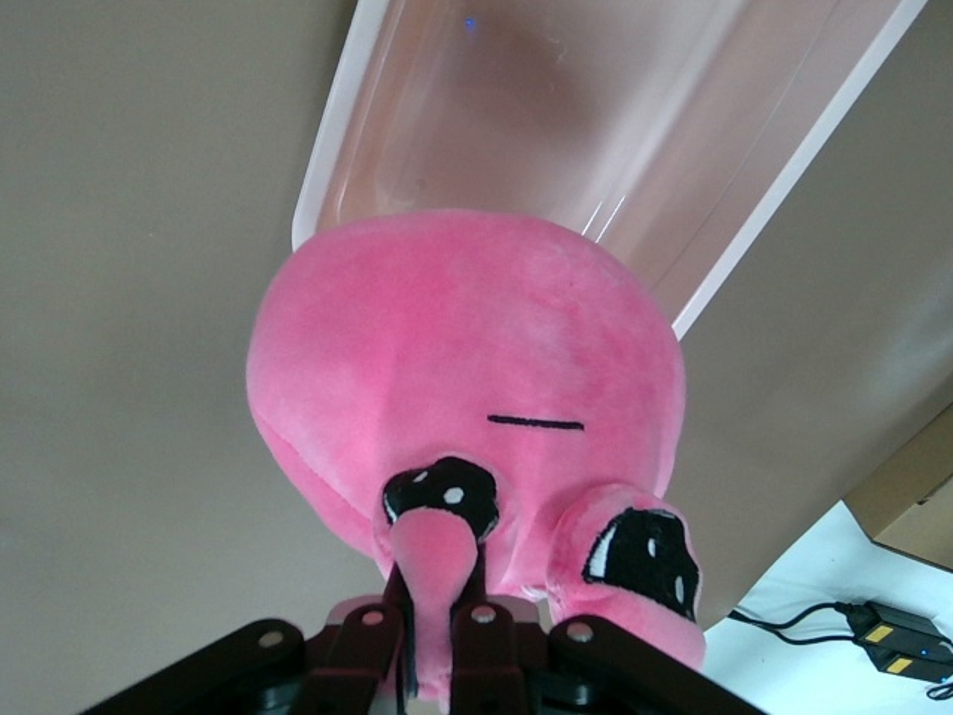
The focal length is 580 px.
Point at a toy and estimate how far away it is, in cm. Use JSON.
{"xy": [468, 380], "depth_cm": 18.9}
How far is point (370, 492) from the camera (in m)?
0.18
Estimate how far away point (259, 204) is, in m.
0.45
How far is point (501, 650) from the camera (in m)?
0.10
